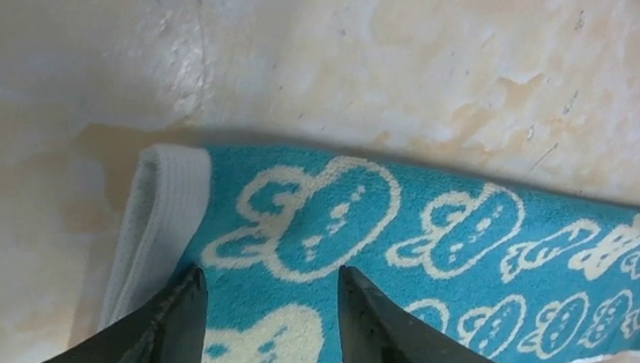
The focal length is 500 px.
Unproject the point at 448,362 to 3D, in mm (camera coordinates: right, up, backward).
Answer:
(20, -29, -80)

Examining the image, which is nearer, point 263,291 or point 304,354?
point 263,291

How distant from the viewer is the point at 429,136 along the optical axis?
7.37 inches

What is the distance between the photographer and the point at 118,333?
0.09 meters

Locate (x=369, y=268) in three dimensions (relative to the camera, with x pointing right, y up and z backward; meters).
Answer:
(0.018, -0.033, -0.189)

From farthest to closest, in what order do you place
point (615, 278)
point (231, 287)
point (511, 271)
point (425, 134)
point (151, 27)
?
1. point (615, 278)
2. point (511, 271)
3. point (425, 134)
4. point (231, 287)
5. point (151, 27)

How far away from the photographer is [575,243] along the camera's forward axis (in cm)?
28.1

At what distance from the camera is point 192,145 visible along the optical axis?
0.434ft

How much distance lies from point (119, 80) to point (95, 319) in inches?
2.74

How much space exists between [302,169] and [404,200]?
0.05 m

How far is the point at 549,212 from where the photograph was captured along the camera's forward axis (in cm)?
24.6

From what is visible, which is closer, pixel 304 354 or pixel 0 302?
pixel 0 302

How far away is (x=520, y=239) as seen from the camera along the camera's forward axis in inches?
9.57

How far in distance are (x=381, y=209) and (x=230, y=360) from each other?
0.07 metres

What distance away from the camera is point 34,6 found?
9.8 cm

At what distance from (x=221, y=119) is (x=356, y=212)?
0.06 metres

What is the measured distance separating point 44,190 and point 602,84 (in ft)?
0.78

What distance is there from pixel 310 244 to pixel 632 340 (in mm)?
405

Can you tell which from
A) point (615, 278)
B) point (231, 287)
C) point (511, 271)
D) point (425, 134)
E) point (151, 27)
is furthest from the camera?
point (615, 278)

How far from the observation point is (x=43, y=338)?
0.423 feet

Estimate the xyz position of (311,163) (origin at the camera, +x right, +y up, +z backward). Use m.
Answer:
(-0.003, 0.005, -0.149)

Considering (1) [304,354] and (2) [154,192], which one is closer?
(2) [154,192]

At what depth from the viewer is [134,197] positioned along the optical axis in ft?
0.41
